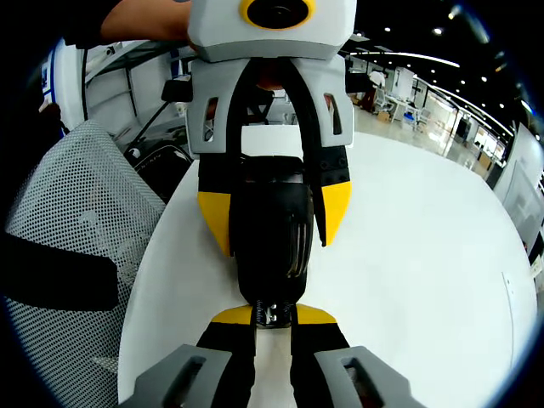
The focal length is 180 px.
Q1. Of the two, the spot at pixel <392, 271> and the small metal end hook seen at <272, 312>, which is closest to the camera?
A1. small metal end hook seen at <272, 312>

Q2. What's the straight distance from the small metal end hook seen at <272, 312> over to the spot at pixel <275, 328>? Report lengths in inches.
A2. 0.7

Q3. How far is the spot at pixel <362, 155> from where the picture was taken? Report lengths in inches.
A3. 12.0

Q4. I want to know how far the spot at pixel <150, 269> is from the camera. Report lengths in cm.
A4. 14.6

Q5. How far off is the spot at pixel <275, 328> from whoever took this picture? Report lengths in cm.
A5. 11.6

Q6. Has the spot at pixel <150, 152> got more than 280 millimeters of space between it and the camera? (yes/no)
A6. yes

